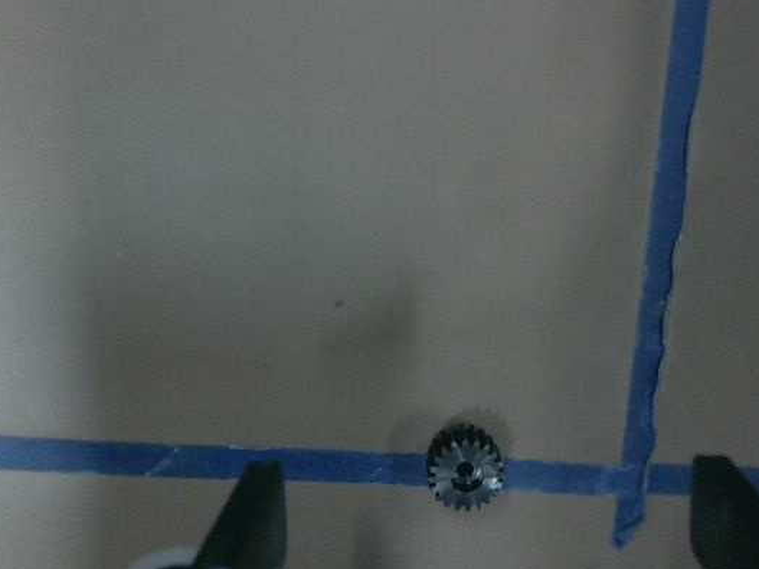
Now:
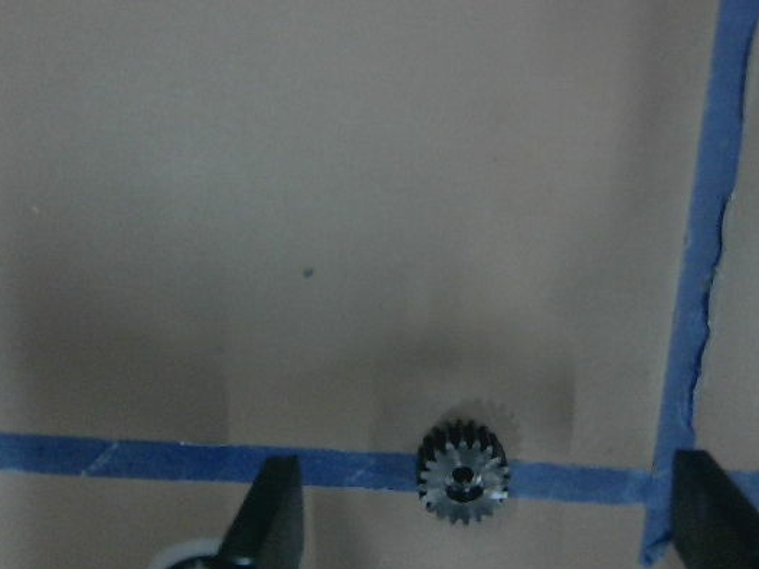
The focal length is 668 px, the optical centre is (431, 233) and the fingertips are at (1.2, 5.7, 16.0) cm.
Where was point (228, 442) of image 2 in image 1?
[270, 446]
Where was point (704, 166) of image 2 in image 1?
[657, 215]
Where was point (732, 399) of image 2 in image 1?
[685, 405]
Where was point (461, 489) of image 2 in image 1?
[464, 481]
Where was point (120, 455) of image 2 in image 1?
[179, 458]
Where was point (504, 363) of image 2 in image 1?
[499, 378]
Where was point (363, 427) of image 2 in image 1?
[383, 431]
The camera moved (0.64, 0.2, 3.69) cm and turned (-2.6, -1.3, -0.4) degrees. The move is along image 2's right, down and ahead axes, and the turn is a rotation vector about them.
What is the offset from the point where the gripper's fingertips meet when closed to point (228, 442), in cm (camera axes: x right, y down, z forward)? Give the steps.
Same point in image 1: (270, 446)
Lens distortion: small
With the camera's turn undone = (270, 446) rotated by (2.6, 1.3, 0.4) degrees = (287, 411)
Shift in x = 287 - 228 = 59 px
Pixels from centre = 287 - 431 = -144 px
Depth = (focal length × move right - pixels from centre × move ahead) / shift = (668 × 0.64 - (-144) × 3.69) / 59 = (427.52 - (-531.36)) / 59 = 958.88 / 59 = 16.3 cm
Right of the camera = (x - centre x) × depth / focal length = (228 - 431) × 16.3 / 668 = -5.0 cm
Down from the camera = (y - centre y) × depth / focal length = (442 - 233) × 16.3 / 668 = 5.1 cm
From the fingertips = (right, down, depth) - fingertips = (-5.0, 5.1, 16.3) - (1.2, 5.7, 16.0) = (-6.2, -0.6, 0.3) cm
Would the fingertips close on that exact spot? no
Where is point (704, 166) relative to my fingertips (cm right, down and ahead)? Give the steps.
Same point in image 1: (657, 215)
Lens distortion: small
With the camera's turn undone = (657, 215) rotated by (2.6, 1.3, 0.4) degrees = (675, 186)
Shift in x = 675 - 704 = -29 px
Pixels from centre = 675 - 431 = 244 px
Depth = (focal length × move right - pixels from centre × move ahead) / shift = (668 × 0.64 - 244 × 3.69) / (-29) = (427.52 - 900.36) / (-29) = -472.84 / (-29) = 16.3 cm
Right of the camera = (x - centre x) × depth / focal length = (704 - 431) × 16.3 / 668 = 6.7 cm
Down from the camera = (y - centre y) × depth / focal length = (166 - 233) × 16.3 / 668 = -1.6 cm
From the fingertips = (right, down, depth) - fingertips = (6.7, -1.6, 16.3) - (1.2, 5.7, 16.0) = (5.5, -7.3, 0.3) cm
Would the fingertips close on that exact spot? no
